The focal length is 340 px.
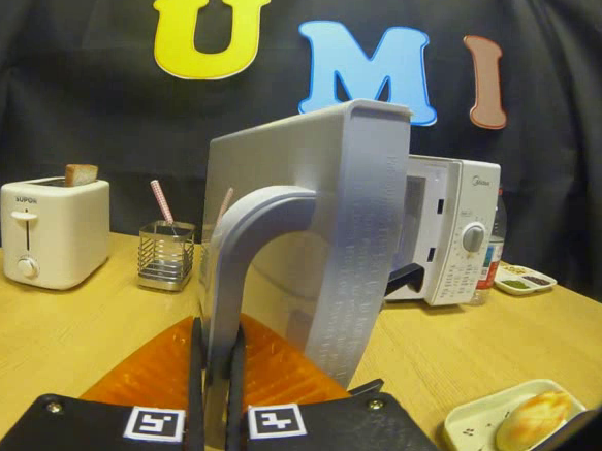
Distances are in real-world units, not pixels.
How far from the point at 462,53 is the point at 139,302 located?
98.8cm

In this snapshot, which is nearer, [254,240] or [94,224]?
[254,240]

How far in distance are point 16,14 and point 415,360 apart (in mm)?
1275

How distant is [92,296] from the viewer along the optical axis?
39.1 centimetres

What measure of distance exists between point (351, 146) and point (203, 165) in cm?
71.2

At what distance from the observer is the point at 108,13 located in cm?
64.2

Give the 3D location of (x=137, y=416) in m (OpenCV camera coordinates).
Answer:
(-0.035, 0.057, 0.064)

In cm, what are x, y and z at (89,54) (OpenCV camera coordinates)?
(-53.8, -52.0, 65.3)

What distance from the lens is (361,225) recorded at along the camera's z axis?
0.116m

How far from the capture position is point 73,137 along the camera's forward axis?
701 mm

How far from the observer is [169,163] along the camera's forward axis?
2.478 ft

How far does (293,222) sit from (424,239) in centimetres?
39.9

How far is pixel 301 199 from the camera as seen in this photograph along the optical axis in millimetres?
118

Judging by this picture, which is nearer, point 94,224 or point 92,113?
point 94,224

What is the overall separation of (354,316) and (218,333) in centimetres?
5.2

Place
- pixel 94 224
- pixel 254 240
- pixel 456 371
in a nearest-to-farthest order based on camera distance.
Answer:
pixel 254 240
pixel 456 371
pixel 94 224

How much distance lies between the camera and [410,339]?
38.9 centimetres

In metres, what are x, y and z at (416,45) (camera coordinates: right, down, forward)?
(0.334, -0.504, 0.727)

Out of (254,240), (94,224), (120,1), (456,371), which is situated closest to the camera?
(254,240)

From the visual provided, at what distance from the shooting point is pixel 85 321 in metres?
0.327

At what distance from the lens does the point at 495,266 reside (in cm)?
49.6

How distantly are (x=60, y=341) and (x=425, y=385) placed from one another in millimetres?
378

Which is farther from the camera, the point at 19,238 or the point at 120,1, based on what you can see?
the point at 120,1
